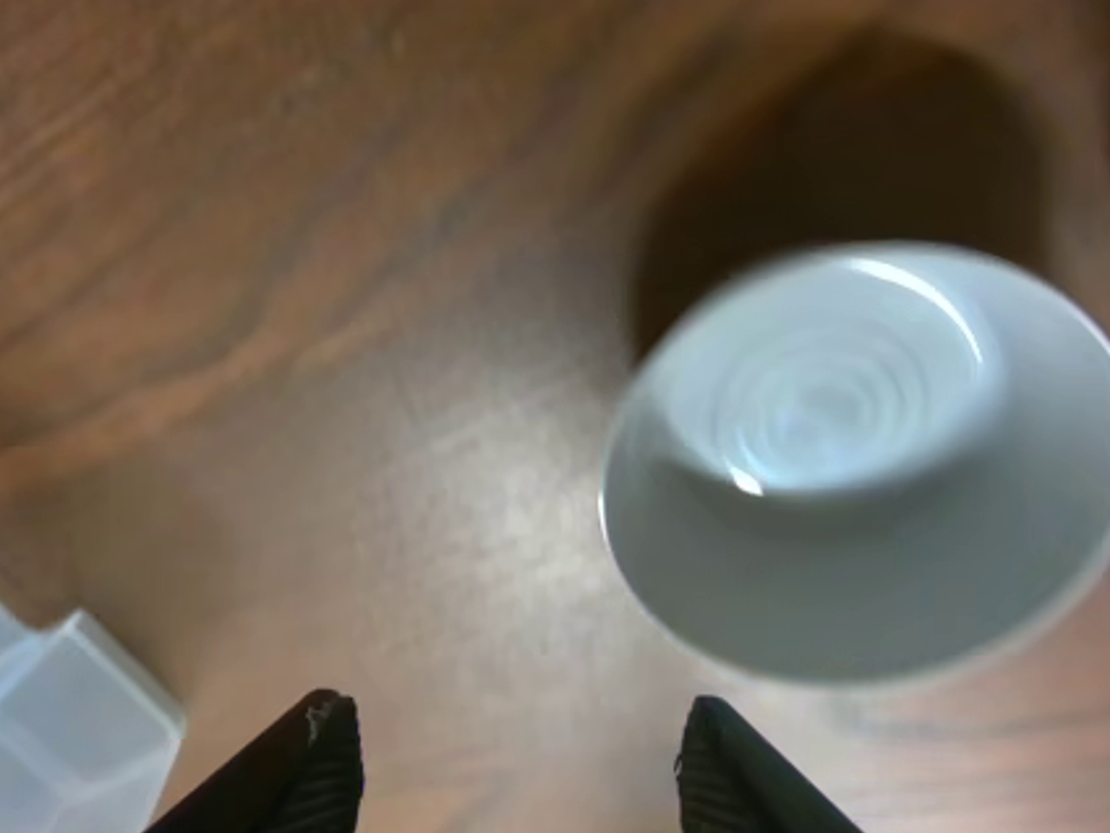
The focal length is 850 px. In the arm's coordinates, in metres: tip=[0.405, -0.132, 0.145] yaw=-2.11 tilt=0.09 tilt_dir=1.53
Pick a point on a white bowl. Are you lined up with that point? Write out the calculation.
White bowl: pixel (857, 570)
Spot straight below the gripper: (560, 323)
Gap right in the picture ≈ 0.089 m
Gap up in the picture ≈ -0.067 m
Picture right, in the arm's axes = (cos(yaw), sin(yaw)) = (cos(-2.11), sin(-2.11)) = (-0.513, -0.858)
Picture up, in the arm's axes = (-sin(yaw), cos(yaw)) = (0.858, -0.513)
Move = gap right × picture right + gap up × picture up = 0.089 × (-0.513, -0.858) + (-0.067) × (0.858, -0.513) = (-0.103, -0.042) m
New position = tip + move = (0.405, -0.132) + (-0.103, -0.042) = (0.302, -0.174) m
Distance to move = √((-0.103)² + (-0.042)²) = 0.111 m
Lined up (within 0.02 m)? 0.111 ≥ 0.02, so no
